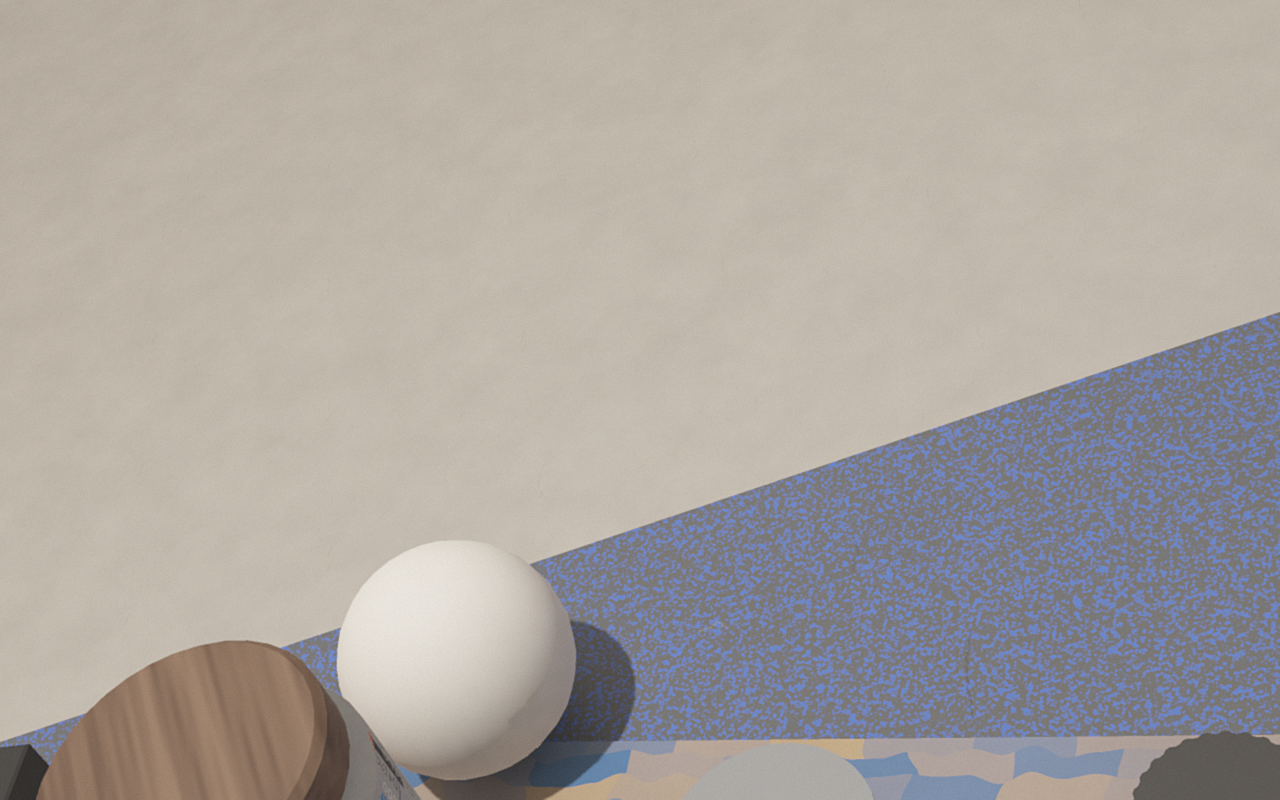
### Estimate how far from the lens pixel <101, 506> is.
191.7 cm

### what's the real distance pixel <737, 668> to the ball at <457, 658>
8.7 cm

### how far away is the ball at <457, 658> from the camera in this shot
55.5 cm

